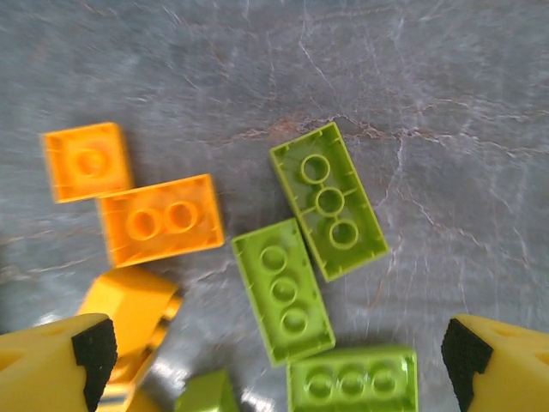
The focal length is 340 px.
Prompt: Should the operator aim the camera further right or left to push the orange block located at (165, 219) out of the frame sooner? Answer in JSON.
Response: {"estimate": "right"}

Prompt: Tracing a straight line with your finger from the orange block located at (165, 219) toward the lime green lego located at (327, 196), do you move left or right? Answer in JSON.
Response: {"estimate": "right"}

